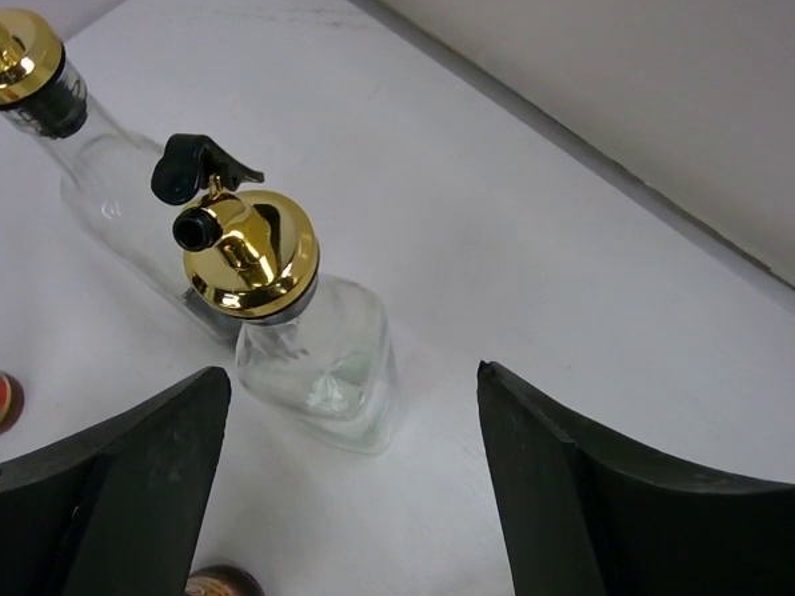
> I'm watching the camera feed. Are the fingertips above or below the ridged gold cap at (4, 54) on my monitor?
below
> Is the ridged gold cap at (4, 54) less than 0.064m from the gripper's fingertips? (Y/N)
N
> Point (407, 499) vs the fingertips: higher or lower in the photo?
lower
